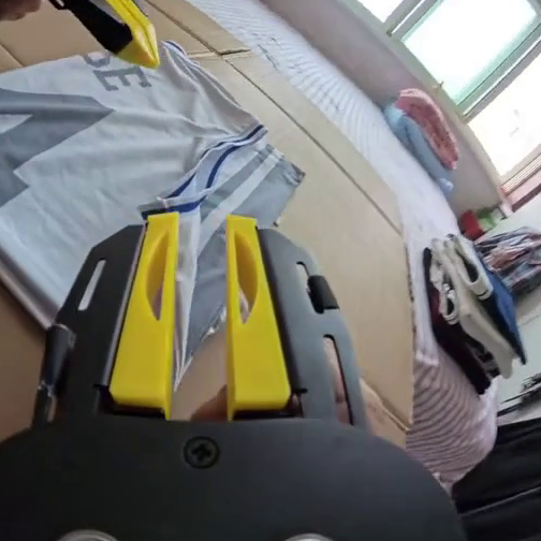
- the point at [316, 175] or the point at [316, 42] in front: The point at [316, 175].
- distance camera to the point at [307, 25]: 230.2 cm.
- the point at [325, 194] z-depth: 73.7 cm.
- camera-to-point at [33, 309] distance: 21.3 cm.
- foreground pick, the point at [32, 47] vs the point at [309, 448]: The point at [309, 448].
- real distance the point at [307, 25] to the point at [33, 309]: 321.3 cm.
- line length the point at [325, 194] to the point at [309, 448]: 72.9 cm.
